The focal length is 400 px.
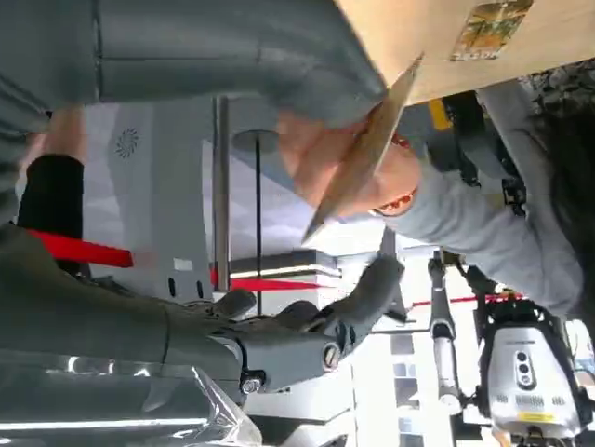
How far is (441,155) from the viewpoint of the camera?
2.650 metres

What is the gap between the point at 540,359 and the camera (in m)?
1.517

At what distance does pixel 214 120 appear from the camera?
61.46 inches

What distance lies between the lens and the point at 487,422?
160.3 centimetres

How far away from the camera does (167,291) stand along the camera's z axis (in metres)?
0.997
